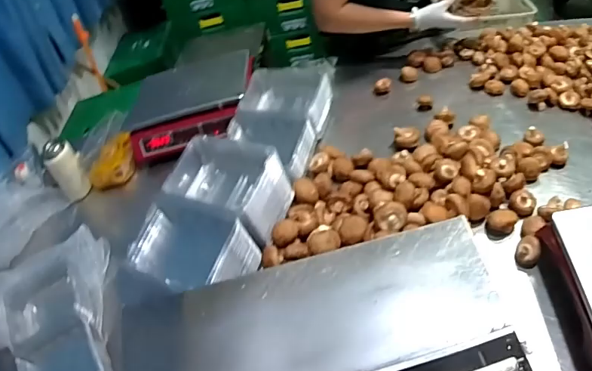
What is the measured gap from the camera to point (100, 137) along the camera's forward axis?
38.91 inches

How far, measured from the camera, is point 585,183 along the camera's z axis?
760 mm

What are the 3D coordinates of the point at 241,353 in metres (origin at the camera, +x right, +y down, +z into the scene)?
(-0.071, 0.198, 0.531)

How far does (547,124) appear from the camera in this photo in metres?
0.875

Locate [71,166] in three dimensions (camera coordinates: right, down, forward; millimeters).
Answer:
(-534, -56, 1004)

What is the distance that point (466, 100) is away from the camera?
0.994 meters

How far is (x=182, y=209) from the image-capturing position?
28.77 inches

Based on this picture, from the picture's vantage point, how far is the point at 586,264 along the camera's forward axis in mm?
550

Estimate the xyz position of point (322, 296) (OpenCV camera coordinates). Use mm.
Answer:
(31, 134, 557)

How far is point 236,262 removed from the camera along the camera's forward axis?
694mm

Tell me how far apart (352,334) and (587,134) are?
68.6 cm

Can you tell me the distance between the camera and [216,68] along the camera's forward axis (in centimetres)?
110.6

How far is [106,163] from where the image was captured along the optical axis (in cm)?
103.1
